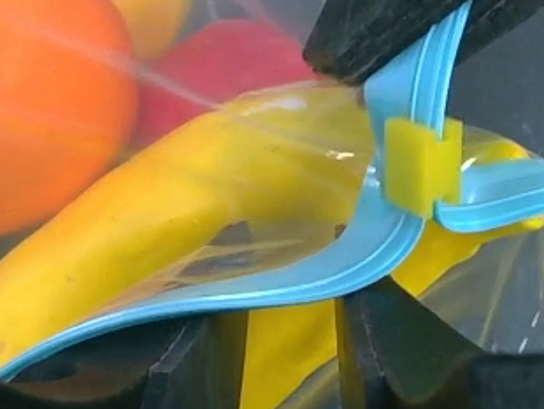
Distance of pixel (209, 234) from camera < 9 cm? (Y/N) N.
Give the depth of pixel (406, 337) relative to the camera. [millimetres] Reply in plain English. Seen from the camera, pixel (406, 337) lies at a depth of 86 mm.
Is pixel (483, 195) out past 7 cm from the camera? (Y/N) Y.
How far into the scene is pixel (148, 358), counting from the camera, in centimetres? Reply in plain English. Measured from the camera, pixel (148, 358) is 8.1 cm away.
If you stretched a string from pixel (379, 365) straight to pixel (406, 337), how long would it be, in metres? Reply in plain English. Straight-line distance, pixel (379, 365) to pixel (406, 337): 0.011 m.
